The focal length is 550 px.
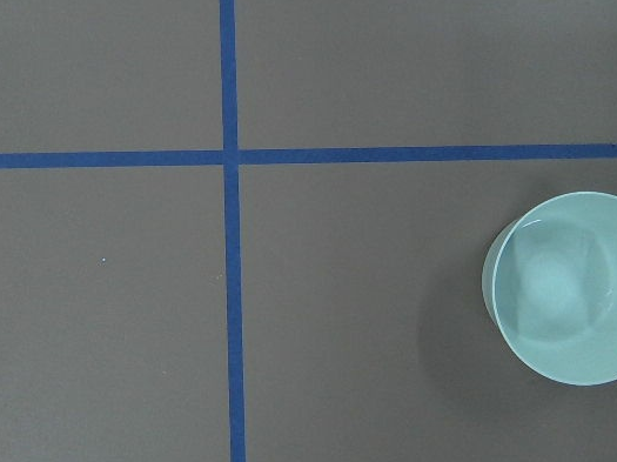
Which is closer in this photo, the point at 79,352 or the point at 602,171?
the point at 79,352

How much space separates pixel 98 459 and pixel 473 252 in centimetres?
29.4

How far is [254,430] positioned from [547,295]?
22.5cm

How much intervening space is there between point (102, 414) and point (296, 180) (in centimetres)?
20.6

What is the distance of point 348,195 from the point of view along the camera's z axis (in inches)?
14.86

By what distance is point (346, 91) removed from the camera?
375 millimetres

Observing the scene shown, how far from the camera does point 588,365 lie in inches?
14.56

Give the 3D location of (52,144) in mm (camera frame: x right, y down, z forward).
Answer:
(-172, -58, 361)

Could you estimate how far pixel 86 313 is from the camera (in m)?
0.366

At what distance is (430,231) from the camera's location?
38.3 cm

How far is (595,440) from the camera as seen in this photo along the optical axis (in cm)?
39.6

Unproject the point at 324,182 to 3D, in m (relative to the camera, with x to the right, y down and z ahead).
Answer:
(0.011, -0.033, 0.376)

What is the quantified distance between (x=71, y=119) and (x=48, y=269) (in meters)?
0.102

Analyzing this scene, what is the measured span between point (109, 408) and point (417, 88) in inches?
11.97

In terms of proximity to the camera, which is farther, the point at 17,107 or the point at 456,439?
the point at 456,439

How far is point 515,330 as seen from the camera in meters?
0.388

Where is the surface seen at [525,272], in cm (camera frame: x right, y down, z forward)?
(15.3, 2.9, 38.8)

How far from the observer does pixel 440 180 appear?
1.254 feet

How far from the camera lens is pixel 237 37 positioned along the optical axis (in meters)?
0.369

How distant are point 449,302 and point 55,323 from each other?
0.270m

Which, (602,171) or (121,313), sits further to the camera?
(602,171)
